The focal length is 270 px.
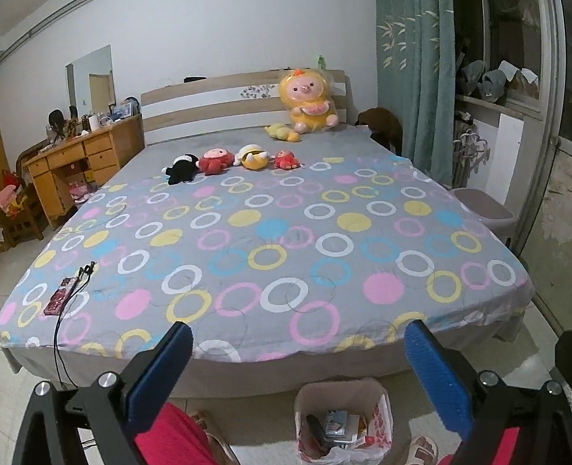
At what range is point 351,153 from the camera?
1441 millimetres

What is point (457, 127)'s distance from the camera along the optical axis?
1.20 meters

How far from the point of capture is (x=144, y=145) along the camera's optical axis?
219.9cm

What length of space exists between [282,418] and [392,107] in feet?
7.03

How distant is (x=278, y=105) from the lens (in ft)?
6.77

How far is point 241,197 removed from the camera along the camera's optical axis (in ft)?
3.36

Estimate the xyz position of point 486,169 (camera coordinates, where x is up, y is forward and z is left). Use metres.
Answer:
(0.385, 1.199, -1.149)

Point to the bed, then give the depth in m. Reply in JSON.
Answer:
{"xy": [257, 234], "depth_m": 0.799}

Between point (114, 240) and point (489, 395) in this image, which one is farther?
point (114, 240)

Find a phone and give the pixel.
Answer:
(60,295)

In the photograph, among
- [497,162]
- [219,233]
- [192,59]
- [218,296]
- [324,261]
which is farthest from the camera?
[192,59]

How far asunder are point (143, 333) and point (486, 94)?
174.3 cm

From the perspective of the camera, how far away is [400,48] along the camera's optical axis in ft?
4.90

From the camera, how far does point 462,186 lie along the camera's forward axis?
1.43m

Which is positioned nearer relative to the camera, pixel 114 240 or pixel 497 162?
pixel 114 240

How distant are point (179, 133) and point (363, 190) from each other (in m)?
1.79

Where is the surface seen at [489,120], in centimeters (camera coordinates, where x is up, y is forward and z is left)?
(64.9, 107.7, -112.0)

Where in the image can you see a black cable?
(57, 347)

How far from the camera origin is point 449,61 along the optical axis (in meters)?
1.01

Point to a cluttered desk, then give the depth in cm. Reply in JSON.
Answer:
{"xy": [82, 151], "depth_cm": 164.9}

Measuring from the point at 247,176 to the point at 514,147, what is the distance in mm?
1282

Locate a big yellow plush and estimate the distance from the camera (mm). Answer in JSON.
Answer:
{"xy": [307, 103], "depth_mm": 1810}

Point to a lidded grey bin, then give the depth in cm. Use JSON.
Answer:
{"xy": [485, 206], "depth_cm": 89.6}
